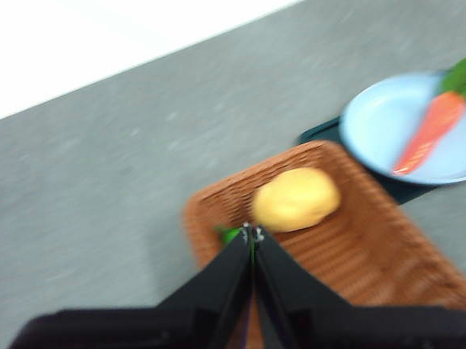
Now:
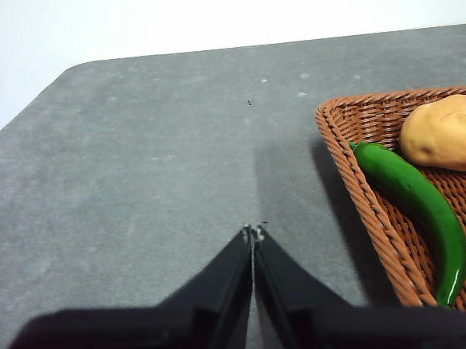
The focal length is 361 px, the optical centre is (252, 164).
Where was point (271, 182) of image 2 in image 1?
[167, 272]
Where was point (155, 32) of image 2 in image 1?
[2, 96]
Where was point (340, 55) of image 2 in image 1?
[198, 75]
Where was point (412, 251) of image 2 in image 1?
hidden
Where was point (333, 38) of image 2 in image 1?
[188, 48]
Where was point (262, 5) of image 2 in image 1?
[106, 38]
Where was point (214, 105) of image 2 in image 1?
[95, 183]
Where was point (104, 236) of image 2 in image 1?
out of view
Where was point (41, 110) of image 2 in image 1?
out of view
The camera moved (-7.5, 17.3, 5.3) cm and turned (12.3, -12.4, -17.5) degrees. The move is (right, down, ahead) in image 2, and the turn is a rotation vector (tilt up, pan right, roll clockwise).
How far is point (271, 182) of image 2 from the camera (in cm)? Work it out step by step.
Same point in image 1: (167, 272)
Lens distortion: small
Without the rotation = (167, 272) rotated by (-12.3, 12.4, 17.5) degrees = (200, 335)
Disparity in y = 335 - 182 = 153 px
Pixels from centre = 335 - 164 = 171 px
Depth = (focal length * move down - pixels from centre * move ahead) / disparity = (361 * 17.3 - 171 * 5.3) / 153 = (6245.3 - 906.3) / 153 = 5339 / 153 = 34.9 cm
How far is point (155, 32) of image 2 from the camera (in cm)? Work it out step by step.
Same point in image 1: (2, 96)
Lens distortion: small
Without the rotation = (2, 96) rotated by (-12.3, 12.4, 17.5) degrees = (125, 125)
Disparity in y = 125 - 32 = 93 px
Pixels from centre = 125 - 164 = -39 px
Depth = (focal length * move down - pixels from centre * move ahead) / disparity = (361 * 17.3 - (-39) * 5.3) / 93 = (6245.3 - (-206.7)) / 93 = 6452 / 93 = 69.4 cm
